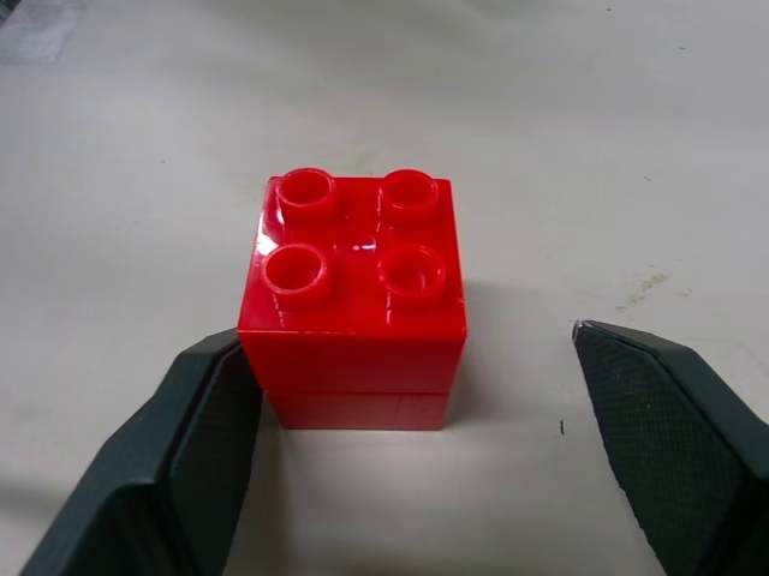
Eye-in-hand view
Q1. Hey, how wide's the red cube at (353, 324)?
A1. about 33 mm

Q2. How long is the red cube at (353, 324) physically?
A2. about 47 mm

